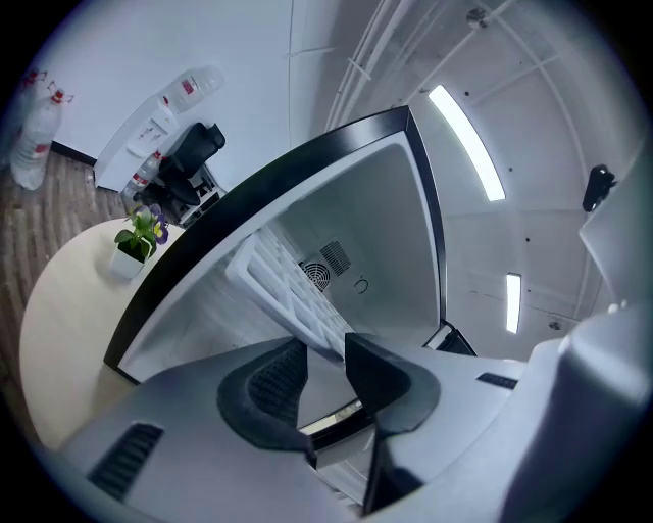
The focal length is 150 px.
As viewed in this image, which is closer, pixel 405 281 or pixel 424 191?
pixel 424 191

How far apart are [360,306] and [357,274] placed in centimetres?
10.8

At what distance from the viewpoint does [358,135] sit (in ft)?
0.316

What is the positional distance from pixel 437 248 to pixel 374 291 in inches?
11.46

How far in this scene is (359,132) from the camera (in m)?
0.096

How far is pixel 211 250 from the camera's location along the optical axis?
0.295 ft

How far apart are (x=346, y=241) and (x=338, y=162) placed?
270 millimetres

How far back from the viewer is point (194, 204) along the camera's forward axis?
4.686 feet

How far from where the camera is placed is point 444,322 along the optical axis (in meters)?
0.286

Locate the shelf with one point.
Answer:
(290,290)

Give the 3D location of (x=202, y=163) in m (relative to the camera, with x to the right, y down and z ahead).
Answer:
(-1.571, -1.220, 1.435)

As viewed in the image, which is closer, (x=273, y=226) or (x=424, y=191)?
(x=424, y=191)

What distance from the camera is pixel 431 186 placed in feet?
0.455

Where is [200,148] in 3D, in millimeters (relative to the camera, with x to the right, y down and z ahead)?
(-1464, -1297, 1239)

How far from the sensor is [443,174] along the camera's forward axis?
2.045 m

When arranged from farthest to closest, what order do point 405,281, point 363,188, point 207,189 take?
point 207,189, point 405,281, point 363,188

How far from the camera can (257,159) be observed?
7.763 feet

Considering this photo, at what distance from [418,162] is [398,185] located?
3.4 centimetres
